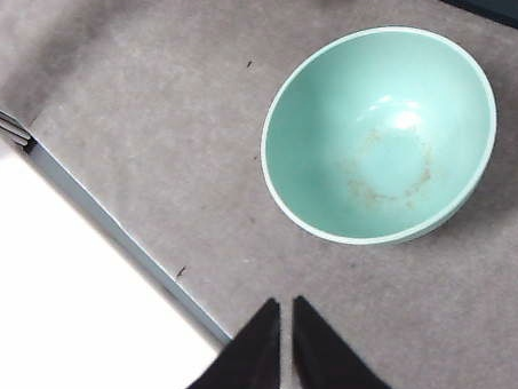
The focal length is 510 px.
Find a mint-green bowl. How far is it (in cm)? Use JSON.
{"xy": [380, 134], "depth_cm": 31.4}
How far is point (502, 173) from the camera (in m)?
0.283
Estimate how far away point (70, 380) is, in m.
0.350
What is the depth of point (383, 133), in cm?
31.4
